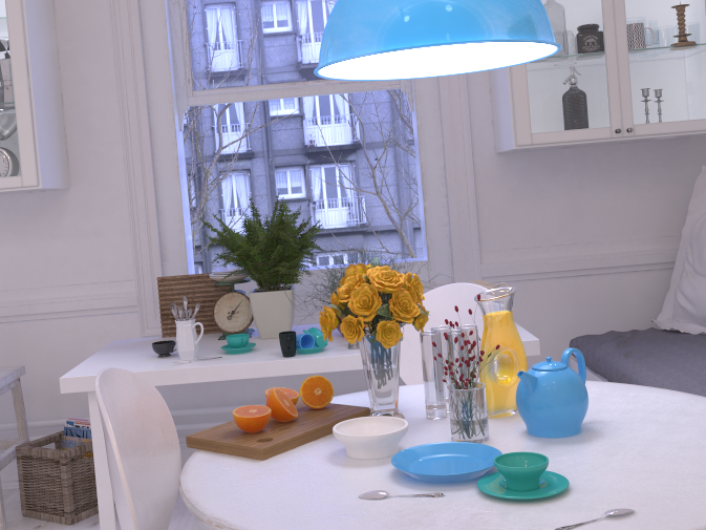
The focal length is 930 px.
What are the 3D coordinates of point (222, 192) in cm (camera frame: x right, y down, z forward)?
(-102, -57, 722)

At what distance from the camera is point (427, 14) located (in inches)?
74.1

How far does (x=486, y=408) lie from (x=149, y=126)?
250 centimetres

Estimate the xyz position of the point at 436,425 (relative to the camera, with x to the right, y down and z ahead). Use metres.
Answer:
(0.17, 0.33, 1.97)

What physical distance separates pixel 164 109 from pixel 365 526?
2807 millimetres

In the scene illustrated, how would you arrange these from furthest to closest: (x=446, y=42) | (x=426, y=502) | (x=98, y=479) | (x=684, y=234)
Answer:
(x=684, y=234) → (x=98, y=479) → (x=446, y=42) → (x=426, y=502)

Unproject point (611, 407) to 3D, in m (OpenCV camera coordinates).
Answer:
(0.55, 0.30, 2.01)

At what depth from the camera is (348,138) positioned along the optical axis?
7.21 meters

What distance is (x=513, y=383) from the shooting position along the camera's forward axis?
6.58 ft

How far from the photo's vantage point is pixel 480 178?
3916 millimetres

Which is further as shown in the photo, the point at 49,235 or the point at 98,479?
the point at 49,235

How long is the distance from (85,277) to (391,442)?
8.14ft

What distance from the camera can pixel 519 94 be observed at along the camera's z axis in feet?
11.5

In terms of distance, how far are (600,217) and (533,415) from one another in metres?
2.29

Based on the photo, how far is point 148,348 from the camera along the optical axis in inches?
133

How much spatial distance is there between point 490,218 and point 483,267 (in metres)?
0.21

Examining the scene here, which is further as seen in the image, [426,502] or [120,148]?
[120,148]

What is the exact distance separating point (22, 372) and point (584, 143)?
2.38m

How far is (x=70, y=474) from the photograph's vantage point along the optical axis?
3.40 m

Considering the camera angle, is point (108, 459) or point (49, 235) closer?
point (108, 459)

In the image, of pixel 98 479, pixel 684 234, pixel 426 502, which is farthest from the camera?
pixel 684 234

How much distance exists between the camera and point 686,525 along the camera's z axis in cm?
134

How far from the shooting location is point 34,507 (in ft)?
11.5
